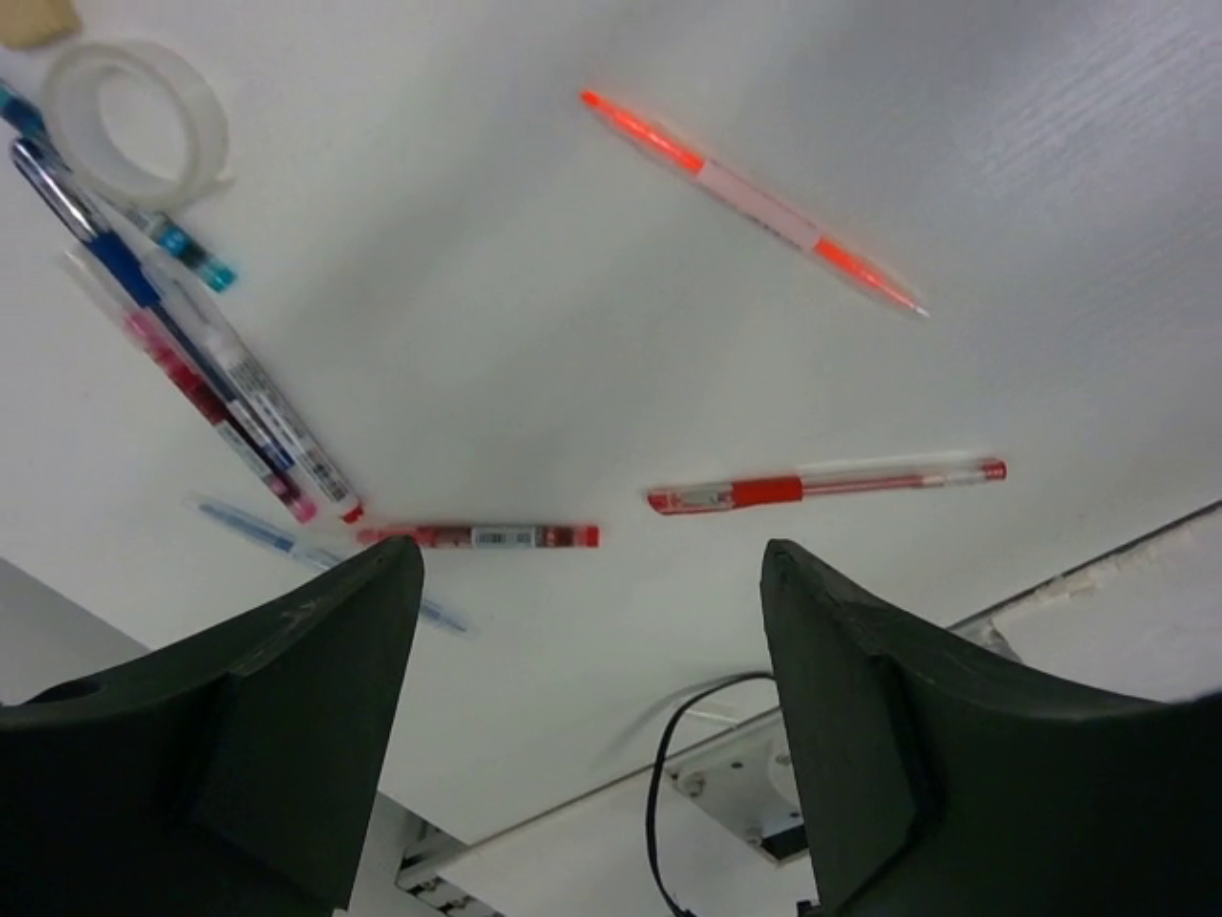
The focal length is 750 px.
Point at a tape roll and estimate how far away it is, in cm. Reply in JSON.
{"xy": [79, 132], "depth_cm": 25.5}
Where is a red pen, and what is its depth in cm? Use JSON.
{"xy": [791, 488], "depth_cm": 31.7}
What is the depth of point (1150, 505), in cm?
31.9
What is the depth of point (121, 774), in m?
0.060
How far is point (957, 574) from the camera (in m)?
0.346
